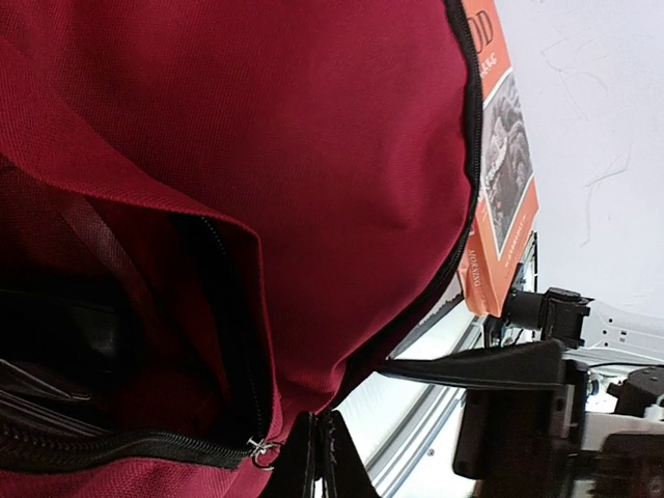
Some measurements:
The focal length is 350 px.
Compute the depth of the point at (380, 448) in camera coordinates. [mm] It's 313 mm away.
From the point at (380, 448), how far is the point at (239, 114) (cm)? Straight line: 33.3 cm.
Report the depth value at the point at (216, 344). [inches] Roughly 4.7 in from the viewpoint.
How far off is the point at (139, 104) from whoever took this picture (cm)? Estimated at 10.3 cm.
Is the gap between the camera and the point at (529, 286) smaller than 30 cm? no
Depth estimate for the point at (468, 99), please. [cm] I'd say 14.2 cm.
